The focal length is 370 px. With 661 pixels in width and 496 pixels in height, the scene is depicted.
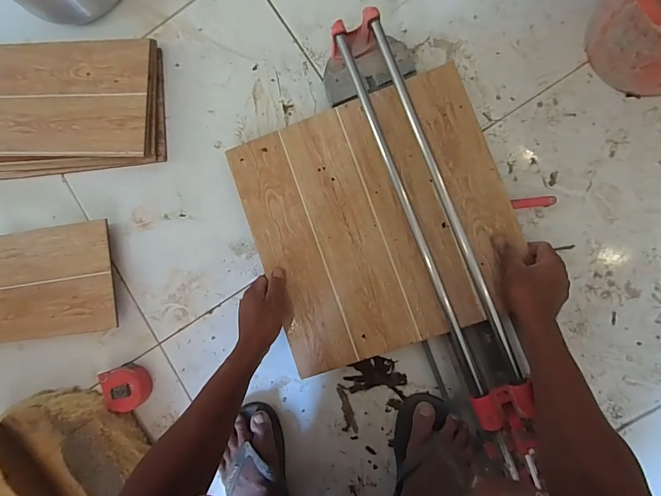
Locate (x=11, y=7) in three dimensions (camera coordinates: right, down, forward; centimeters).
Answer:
(-64.4, -48.5, 73.1)

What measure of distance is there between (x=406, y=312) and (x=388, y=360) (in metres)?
0.094

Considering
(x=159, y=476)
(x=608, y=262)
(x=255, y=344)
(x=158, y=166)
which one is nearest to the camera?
(x=159, y=476)

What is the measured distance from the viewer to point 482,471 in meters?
0.569

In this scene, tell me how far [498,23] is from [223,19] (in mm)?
476

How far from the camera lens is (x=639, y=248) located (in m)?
0.594

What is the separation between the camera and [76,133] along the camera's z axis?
0.631m

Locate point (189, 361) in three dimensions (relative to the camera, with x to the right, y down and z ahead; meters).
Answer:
(-0.251, 0.202, 0.644)

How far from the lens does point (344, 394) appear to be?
61.6 cm

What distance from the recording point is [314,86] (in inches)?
25.66

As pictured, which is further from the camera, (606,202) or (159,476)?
(606,202)

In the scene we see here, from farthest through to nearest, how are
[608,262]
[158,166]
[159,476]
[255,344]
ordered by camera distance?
[158,166] → [608,262] → [255,344] → [159,476]

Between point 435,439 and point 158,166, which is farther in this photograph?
point 158,166

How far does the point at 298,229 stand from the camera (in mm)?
601

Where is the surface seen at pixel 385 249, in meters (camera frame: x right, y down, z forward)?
(0.086, 0.003, 0.590)

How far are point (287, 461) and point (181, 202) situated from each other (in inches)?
19.18

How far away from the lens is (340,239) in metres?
0.594

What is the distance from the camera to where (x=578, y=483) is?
398 mm

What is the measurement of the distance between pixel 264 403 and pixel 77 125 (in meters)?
0.583

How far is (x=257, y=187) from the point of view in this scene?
612 mm

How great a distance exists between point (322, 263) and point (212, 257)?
206mm

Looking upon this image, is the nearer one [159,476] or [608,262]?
[159,476]

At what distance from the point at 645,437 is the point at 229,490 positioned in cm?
65.7
